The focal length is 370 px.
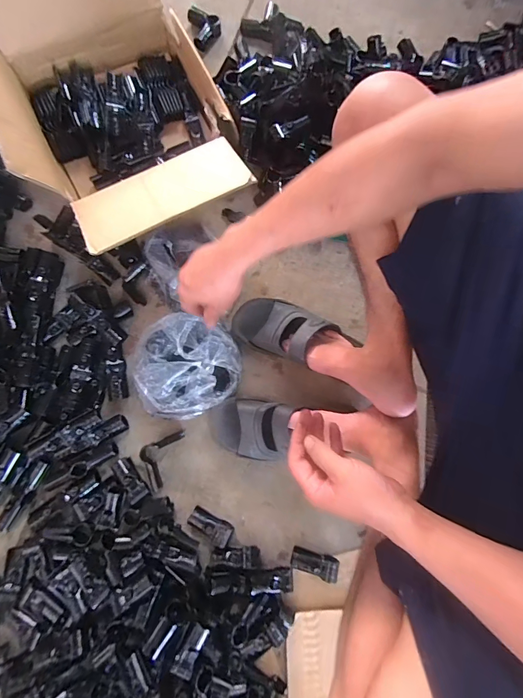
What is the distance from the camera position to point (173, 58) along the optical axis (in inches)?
29.79

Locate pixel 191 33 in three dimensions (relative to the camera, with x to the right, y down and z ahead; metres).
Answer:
(-0.168, -0.767, 0.815)

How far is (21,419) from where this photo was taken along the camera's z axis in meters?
0.692

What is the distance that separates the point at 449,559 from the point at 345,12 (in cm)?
110.0

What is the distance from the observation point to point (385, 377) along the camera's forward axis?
1.908 ft

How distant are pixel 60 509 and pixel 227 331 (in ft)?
1.416

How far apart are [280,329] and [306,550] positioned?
394 millimetres

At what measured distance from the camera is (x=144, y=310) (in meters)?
0.744

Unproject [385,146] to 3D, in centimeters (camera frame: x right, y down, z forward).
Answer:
(10.9, -17.7, 29.9)

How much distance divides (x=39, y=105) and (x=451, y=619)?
3.367ft

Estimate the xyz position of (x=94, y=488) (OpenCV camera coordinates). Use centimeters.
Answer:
(-30.0, 24.5, 70.0)

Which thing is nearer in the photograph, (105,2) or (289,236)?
(289,236)

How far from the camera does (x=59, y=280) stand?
74.5 centimetres

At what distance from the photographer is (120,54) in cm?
73.3

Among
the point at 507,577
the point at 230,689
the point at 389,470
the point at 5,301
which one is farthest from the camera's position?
the point at 5,301

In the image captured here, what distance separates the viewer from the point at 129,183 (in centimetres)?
63.8

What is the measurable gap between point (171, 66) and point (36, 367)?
2.217 ft

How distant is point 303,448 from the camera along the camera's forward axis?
46.0 centimetres

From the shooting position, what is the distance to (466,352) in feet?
1.434

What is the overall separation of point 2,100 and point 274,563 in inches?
35.33

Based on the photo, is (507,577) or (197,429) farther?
(197,429)

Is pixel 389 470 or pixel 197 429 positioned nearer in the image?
pixel 389 470

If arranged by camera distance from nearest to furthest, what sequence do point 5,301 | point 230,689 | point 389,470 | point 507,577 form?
1. point 507,577
2. point 389,470
3. point 230,689
4. point 5,301
